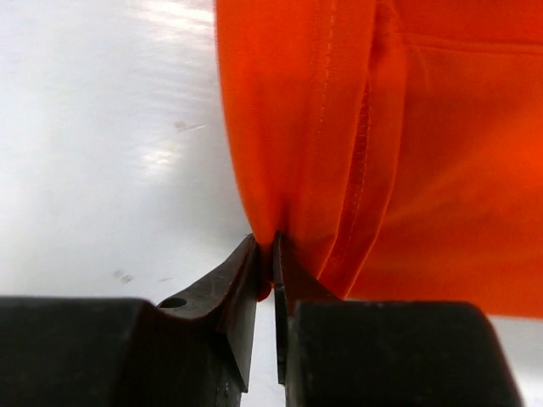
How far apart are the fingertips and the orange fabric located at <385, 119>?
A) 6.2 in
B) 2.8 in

B)

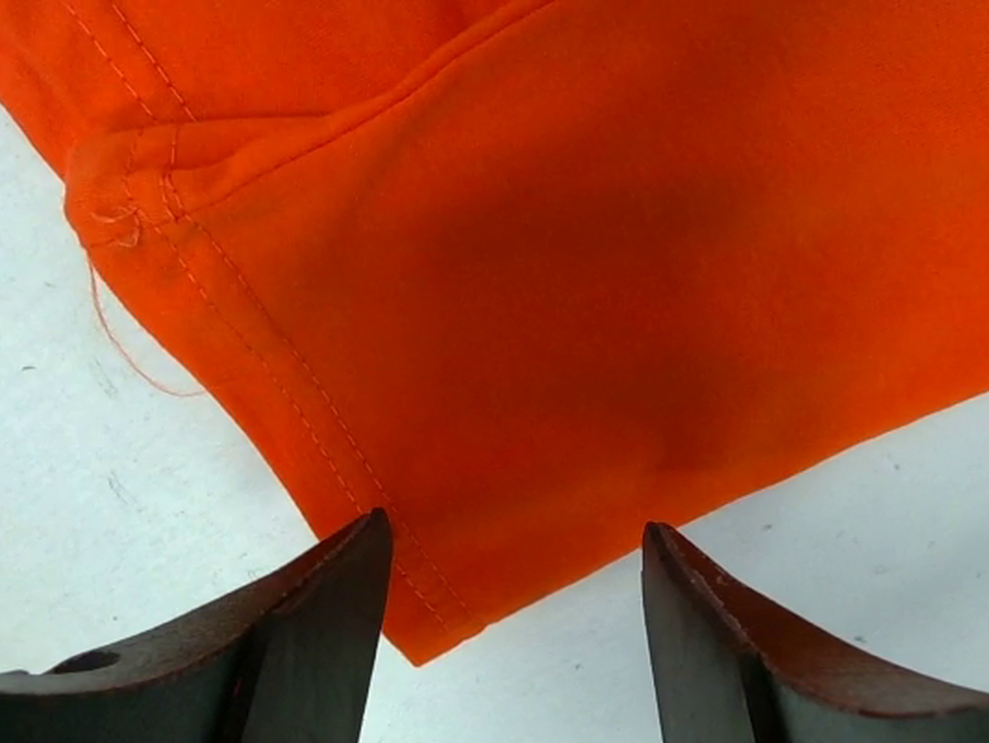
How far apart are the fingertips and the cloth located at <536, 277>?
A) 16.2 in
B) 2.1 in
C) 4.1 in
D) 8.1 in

B)

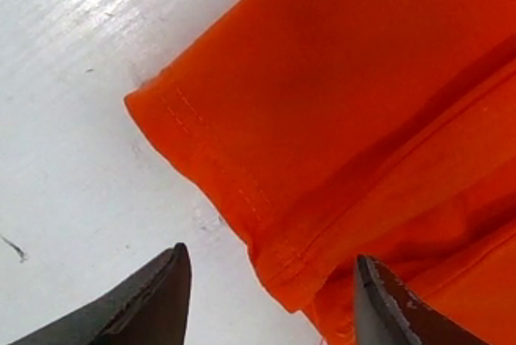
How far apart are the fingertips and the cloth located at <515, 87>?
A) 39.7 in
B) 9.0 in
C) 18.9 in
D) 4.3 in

D)

